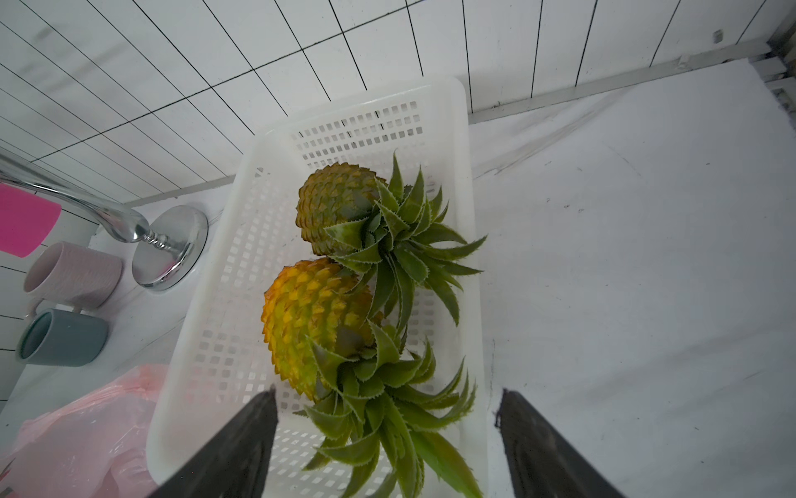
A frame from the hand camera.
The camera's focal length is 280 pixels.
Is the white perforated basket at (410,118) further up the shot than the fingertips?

Yes.

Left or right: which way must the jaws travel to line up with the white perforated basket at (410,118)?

Right.

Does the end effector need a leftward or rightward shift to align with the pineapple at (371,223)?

Left.

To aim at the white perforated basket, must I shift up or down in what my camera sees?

Up.

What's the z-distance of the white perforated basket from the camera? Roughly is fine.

319 mm.

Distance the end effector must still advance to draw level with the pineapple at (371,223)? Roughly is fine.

138 mm.

